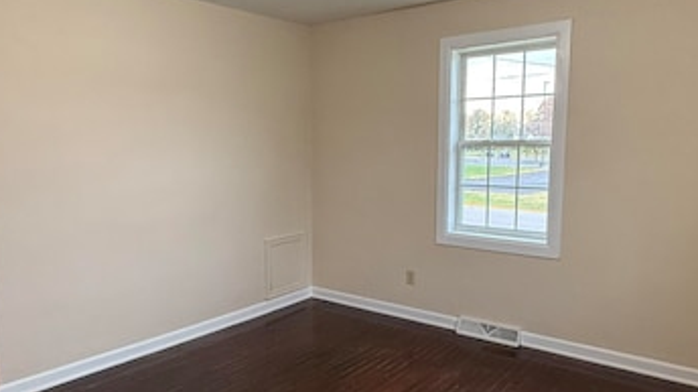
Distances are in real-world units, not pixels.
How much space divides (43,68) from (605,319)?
3888mm

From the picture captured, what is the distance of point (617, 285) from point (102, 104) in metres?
3.55

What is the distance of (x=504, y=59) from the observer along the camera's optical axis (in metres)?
4.14

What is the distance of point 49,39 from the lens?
319cm

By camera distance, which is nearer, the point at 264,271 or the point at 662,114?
the point at 662,114

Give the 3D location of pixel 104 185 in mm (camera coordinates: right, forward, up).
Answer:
(-1608, 3523, 65)

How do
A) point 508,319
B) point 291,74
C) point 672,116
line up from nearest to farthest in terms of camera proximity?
point 672,116 → point 508,319 → point 291,74

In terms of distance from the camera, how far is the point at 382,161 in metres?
4.74

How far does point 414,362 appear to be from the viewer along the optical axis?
3766 millimetres

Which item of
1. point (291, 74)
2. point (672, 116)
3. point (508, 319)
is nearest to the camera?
point (672, 116)

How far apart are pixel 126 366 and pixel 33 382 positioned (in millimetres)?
579

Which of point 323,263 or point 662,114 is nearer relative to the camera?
point 662,114

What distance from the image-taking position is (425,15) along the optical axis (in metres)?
4.39

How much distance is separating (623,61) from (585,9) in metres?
0.43

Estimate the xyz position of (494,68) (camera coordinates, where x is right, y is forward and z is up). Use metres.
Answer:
(1.09, 4.20, 0.96)

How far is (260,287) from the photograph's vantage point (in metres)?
4.77

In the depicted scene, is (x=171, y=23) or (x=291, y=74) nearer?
(x=171, y=23)

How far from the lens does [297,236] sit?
5.11 meters

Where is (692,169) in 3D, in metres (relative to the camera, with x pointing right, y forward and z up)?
(2.04, 3.34, 0.15)

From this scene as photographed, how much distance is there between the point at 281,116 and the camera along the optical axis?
4862 mm

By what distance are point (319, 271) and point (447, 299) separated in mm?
1357

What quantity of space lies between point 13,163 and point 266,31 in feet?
7.72

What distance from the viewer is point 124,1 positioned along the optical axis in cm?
357
